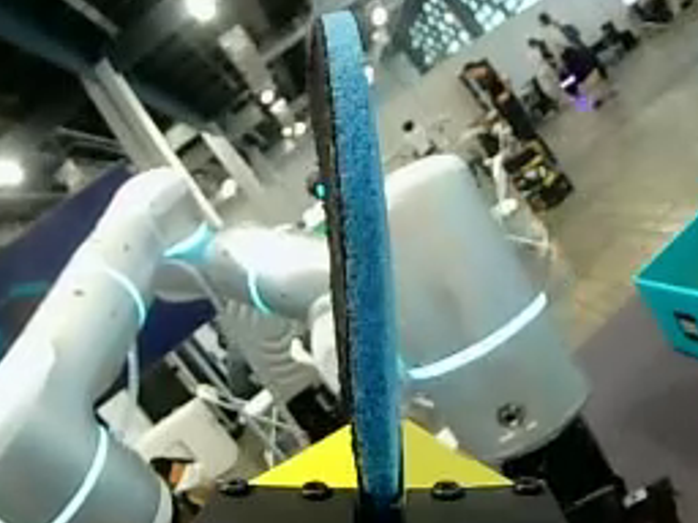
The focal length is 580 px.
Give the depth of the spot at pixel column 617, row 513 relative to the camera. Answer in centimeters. 32.8 centimeters.
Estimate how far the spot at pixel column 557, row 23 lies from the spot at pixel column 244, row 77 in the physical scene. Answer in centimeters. 410.9 centimeters.
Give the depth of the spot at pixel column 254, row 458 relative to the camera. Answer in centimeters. 424.5 centimeters.
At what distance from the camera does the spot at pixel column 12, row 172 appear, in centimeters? 652.9 centimeters.
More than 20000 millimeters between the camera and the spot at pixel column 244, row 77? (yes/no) No.
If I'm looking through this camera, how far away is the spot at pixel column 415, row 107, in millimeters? 6781 millimeters.
